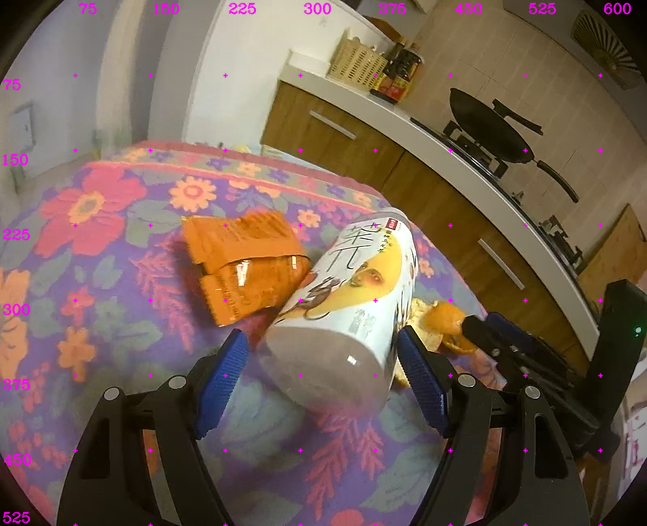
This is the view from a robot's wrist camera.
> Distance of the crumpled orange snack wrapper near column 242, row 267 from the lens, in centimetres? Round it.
Approx. 14 cm.
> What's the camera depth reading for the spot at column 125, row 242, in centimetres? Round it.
Approx. 15 cm.
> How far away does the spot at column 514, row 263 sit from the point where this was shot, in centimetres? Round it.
Approx. 39 cm.
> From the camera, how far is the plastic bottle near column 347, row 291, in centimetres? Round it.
Approx. 12 cm.
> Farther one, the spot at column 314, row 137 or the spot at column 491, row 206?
The spot at column 314, row 137.
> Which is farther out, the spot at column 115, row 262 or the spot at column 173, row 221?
The spot at column 173, row 221.
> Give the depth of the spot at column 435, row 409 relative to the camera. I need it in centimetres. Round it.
Approx. 7 cm.
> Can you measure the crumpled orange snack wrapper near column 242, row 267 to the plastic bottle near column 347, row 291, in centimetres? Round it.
Approx. 6 cm.
